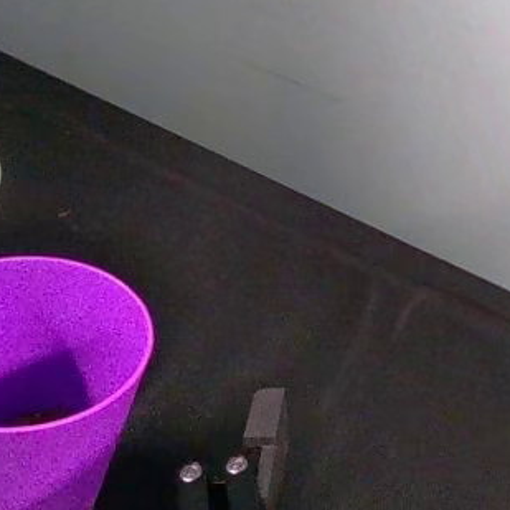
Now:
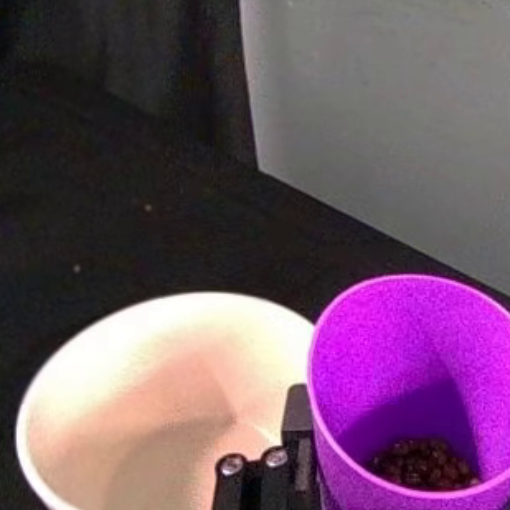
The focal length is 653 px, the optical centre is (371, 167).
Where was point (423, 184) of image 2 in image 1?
[138, 76]
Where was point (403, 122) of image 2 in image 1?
[118, 5]
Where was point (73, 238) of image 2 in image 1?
out of view
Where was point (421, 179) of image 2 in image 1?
[136, 70]
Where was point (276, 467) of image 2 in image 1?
on the gripper
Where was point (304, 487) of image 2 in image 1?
on the gripper
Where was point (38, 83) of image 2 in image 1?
out of view
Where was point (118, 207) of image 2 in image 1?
out of view
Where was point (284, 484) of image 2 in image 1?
on the gripper
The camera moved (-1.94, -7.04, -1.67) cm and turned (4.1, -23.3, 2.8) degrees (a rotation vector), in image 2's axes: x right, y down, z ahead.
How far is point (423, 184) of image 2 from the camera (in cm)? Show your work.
Same point in image 1: (138, 76)
Lens distortion: small
Without the rotation = (138, 76) rotated by (-4.1, 23.3, -2.8) degrees = (411, 132)
Parallax in y = 132 − 184 = -52 px
Pixels from centre = 132 − 167 = -35 px
Depth = (focal length × move down − pixels from centre × move ahead) ÷ parallax = (653 × (-7.04) − (-35) × (-1.67)) ÷ (-52) = (-4597.12 − 58.45) ÷ (-52) = -4655.57 ÷ (-52) = 89.5 cm
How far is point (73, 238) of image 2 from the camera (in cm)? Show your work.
Same point in image 1: out of view, so can't triangulate
Estimated depth ≈ 49.7 cm
